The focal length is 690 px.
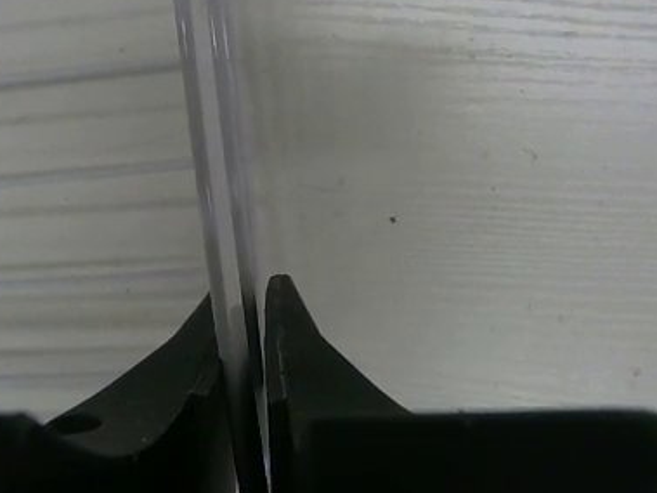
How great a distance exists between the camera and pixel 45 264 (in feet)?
0.73

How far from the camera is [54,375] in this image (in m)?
0.23

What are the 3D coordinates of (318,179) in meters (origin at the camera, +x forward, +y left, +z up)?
(0.209, 0.003, 0.020)

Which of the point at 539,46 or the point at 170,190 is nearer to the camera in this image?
the point at 539,46

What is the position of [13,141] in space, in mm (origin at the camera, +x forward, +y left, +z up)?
(214, 103, 34)

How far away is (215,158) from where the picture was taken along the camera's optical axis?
21.0cm

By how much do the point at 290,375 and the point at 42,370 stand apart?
0.569 ft

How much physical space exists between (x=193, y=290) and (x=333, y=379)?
0.455 feet

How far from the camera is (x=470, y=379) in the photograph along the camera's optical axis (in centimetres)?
22.0

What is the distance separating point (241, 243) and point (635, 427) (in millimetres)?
186

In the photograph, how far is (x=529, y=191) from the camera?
204mm

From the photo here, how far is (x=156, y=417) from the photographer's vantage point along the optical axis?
0.249ft

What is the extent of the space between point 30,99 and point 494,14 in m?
0.14

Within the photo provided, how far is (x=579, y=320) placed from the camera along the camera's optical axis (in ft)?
0.70

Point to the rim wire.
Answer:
(201, 42)

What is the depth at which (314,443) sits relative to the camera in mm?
34

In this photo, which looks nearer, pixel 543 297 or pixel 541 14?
pixel 541 14
